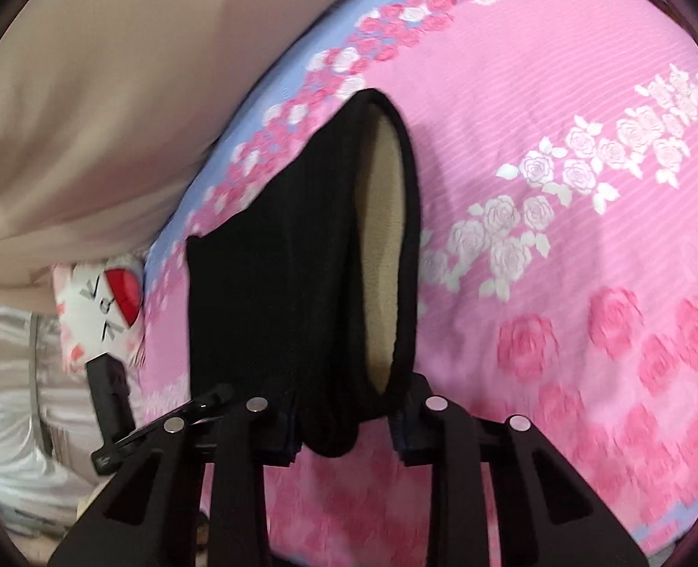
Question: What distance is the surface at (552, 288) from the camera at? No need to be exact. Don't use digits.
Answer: Five inches.

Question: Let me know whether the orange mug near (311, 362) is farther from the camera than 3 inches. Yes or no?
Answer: Not in this picture.

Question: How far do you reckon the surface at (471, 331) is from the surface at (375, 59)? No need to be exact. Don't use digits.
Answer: Eleven inches.

